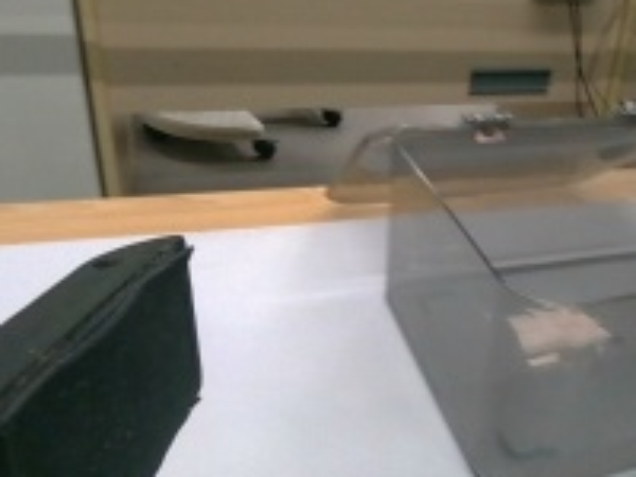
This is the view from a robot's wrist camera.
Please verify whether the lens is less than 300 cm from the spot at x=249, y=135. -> yes
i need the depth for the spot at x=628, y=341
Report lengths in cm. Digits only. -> 24.4
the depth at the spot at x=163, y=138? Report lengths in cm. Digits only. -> 224.0
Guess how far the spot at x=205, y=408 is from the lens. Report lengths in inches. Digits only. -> 12.9
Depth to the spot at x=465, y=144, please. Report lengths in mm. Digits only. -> 379
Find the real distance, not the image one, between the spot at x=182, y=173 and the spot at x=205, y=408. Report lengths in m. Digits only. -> 1.762
